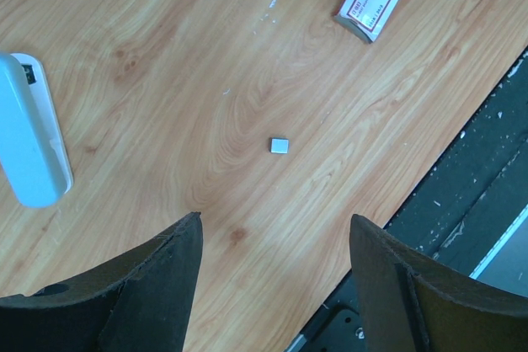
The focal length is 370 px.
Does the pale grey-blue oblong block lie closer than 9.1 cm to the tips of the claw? nope
